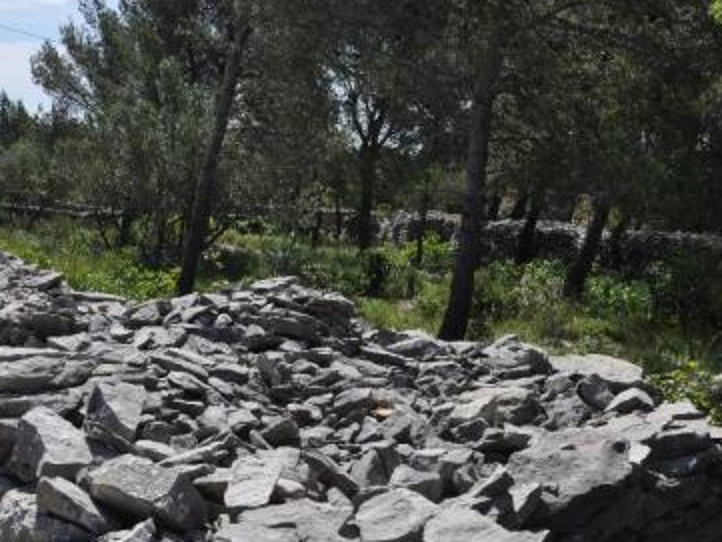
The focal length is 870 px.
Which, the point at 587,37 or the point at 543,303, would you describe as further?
the point at 543,303

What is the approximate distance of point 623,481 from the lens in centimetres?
407

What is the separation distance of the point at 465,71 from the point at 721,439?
8.47m

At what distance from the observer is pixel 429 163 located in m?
22.5

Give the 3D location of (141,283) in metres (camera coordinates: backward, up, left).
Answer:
(-13.40, -0.19, 3.33)

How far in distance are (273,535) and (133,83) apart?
20.9 metres

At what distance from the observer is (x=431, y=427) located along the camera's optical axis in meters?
4.92

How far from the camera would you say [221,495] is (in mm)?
3771

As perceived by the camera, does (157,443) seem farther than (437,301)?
No

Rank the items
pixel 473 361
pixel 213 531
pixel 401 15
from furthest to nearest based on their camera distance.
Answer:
pixel 401 15
pixel 473 361
pixel 213 531

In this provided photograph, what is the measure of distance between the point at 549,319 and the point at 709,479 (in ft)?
32.3

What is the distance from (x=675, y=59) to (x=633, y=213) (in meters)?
2.82

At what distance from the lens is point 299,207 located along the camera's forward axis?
18527 millimetres

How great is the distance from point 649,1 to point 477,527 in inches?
412

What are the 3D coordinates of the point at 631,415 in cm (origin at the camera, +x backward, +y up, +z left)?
(-500, -85, -159)

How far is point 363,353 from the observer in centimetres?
649

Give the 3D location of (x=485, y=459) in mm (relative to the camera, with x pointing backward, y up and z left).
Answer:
(-4542, -996, -658)

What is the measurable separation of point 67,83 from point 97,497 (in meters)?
30.6

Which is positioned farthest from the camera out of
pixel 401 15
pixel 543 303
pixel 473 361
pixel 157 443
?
pixel 543 303

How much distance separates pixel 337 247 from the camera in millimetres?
27887

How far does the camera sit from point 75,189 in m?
21.6

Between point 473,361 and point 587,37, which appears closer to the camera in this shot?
point 473,361

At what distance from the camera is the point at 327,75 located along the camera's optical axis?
13.5 m
